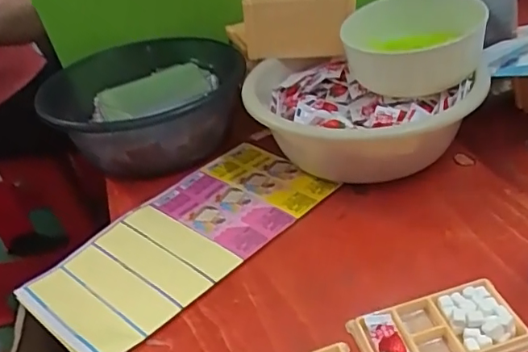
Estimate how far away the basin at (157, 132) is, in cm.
72.5
